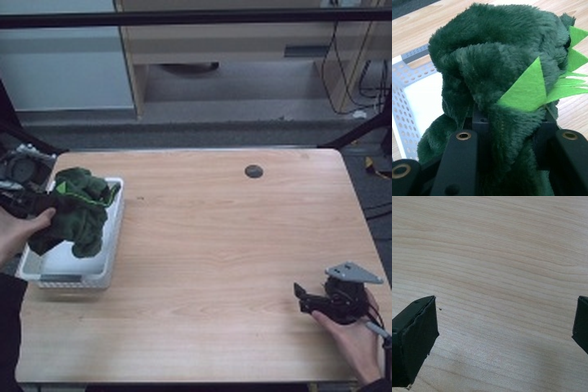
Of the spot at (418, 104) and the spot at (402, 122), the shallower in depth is the spot at (402, 122).
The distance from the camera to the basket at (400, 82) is 34.0 centimeters.
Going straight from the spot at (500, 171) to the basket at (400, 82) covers 32.2 centimeters.
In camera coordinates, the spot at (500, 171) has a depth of 7.9 centimeters.
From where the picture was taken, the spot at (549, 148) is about 7.5 centimeters away.
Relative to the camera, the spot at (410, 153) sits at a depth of 26.2 centimeters.
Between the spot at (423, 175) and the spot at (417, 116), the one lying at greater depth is the spot at (417, 116).
